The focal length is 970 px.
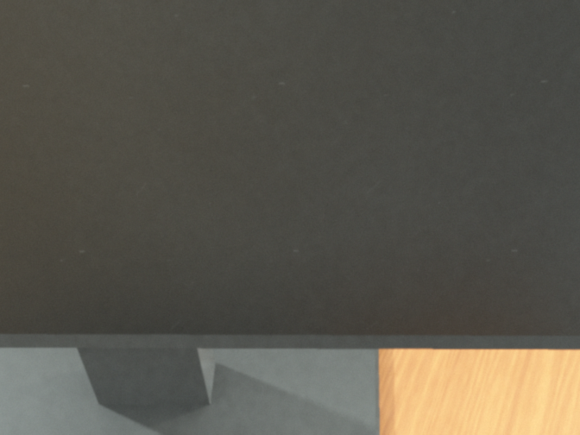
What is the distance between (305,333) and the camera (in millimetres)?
409

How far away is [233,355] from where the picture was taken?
0.493m

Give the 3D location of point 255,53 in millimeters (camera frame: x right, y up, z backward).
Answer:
(-11, 50, -300)

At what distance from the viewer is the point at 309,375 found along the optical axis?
48.2 centimetres

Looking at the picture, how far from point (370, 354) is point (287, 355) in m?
0.042

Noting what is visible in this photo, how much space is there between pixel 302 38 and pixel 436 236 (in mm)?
103

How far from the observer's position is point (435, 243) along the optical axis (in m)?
0.362

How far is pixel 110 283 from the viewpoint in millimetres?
390

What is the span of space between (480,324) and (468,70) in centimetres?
13.5

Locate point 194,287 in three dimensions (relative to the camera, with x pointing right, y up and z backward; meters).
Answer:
(-0.038, -0.028, -0.389)

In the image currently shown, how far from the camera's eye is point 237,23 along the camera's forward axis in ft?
0.956

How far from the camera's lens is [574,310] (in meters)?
0.388

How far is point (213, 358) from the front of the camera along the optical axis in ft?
1.593

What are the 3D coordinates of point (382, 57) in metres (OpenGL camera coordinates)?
(0.029, 0.049, -0.298)

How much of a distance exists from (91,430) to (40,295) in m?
0.101

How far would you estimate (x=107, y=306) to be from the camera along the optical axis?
0.401m
